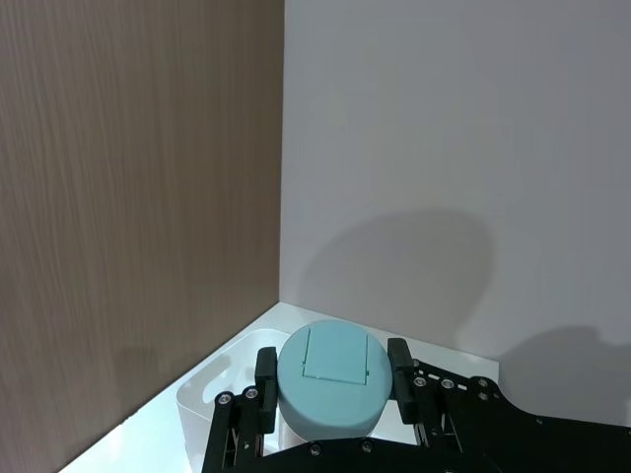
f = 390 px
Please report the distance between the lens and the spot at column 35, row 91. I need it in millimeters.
Around 388 mm.
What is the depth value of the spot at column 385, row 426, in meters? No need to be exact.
Around 0.55 m.
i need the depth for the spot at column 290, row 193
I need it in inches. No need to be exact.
Around 33 in.
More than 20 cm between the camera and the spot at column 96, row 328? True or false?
True.
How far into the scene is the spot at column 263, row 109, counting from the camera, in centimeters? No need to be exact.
Around 73 cm.
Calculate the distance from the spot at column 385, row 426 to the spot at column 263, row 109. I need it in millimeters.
Around 573 mm.
